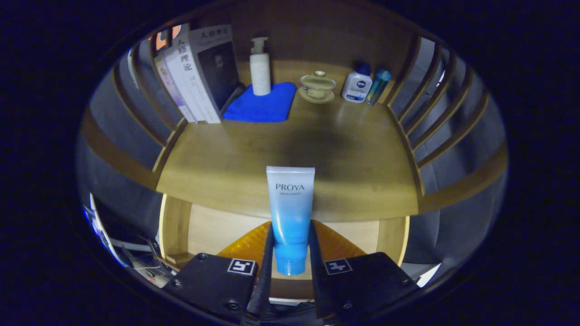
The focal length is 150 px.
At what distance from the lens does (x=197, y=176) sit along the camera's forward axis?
22.6cm

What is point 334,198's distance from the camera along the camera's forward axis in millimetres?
220

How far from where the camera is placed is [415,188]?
0.744ft

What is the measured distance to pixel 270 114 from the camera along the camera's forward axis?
28.2cm

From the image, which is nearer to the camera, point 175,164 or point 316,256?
point 316,256

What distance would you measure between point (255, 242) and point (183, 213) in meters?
0.290

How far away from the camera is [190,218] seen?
0.277m

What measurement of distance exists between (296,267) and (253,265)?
83 millimetres

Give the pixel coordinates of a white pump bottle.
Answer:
(260, 68)

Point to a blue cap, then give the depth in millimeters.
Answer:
(362,69), 234 millimeters

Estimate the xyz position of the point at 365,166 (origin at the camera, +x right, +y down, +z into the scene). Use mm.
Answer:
(133, 3, 251)

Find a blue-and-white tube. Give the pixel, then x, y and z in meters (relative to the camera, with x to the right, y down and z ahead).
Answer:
(290, 213), at (-0.003, 0.046, 0.117)

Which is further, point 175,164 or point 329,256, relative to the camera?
point 175,164

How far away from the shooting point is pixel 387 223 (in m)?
0.270

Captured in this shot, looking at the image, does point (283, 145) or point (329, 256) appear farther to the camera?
point (283, 145)

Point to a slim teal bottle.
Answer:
(377, 84)

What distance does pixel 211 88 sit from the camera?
0.202 m

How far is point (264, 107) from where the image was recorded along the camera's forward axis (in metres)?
0.287

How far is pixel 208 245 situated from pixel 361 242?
372 mm

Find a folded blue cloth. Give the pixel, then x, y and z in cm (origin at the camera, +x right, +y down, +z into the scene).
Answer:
[260,104], at (-7.6, -15.7, 29.4)

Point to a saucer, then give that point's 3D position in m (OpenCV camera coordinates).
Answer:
(310, 100), at (0.038, -0.176, 0.310)

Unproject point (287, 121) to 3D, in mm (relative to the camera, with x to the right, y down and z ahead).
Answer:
(-14, -106, 296)

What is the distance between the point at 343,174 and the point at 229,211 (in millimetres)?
203
